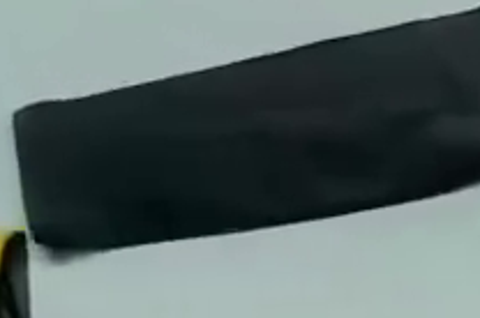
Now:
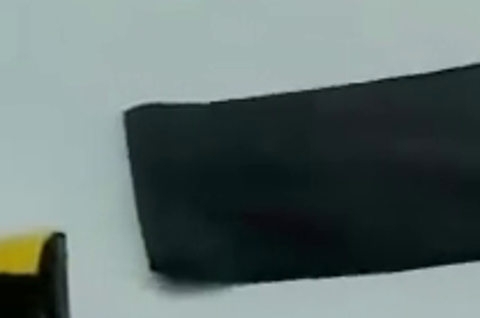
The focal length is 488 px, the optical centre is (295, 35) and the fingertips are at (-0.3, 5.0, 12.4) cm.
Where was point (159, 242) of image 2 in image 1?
[42, 219]
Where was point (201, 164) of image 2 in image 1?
[84, 152]
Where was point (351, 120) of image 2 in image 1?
[217, 99]
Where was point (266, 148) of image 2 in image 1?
[141, 131]
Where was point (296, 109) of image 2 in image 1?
[168, 94]
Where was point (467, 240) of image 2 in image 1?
[339, 196]
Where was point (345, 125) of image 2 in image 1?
[210, 104]
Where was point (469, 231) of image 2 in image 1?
[341, 188]
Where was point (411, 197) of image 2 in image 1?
[271, 161]
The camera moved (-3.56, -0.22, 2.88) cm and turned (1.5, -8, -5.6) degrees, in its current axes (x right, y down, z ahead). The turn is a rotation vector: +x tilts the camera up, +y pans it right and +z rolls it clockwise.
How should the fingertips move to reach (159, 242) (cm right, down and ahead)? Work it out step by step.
Match in image 1: (42, 219)
Lens distortion: too large to triangulate
Depth by eye: about 15.8 cm
Right of the camera: about -4.9 cm
Down from the camera: about 7.4 cm
From the fingertips = (right, down, depth) - fingertips = (-4.9, 7.4, 15.8) - (-0.3, 5.0, 12.4) = (-4.6, 2.4, 3.4) cm
Would the fingertips close on that exact spot? no
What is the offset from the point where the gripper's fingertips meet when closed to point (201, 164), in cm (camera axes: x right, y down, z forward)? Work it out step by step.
Match in image 1: (84, 152)
Lens distortion: too large to triangulate
Depth by eye: about 19.1 cm
Right of the camera: about -3.8 cm
Down from the camera: about 5.3 cm
From the fingertips = (right, down, depth) - fingertips = (-3.8, 5.3, 19.1) - (-0.3, 5.0, 12.4) = (-3.5, 0.3, 6.7) cm
Would the fingertips close on that exact spot? no
